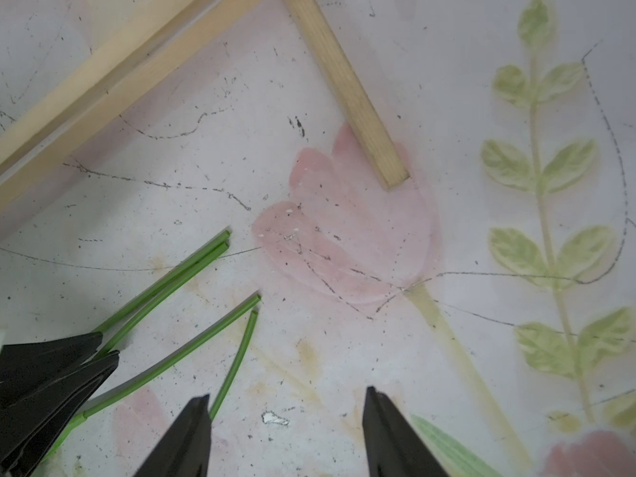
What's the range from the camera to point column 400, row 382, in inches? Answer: 7.8 inches
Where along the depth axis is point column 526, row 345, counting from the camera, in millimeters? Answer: 187 millimeters
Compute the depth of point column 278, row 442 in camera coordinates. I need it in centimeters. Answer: 21.0 centimeters
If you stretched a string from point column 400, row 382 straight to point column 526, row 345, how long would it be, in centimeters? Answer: 7.0 centimeters
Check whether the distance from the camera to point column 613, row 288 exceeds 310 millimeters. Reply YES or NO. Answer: NO
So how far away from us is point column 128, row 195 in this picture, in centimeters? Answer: 21.4 centimeters
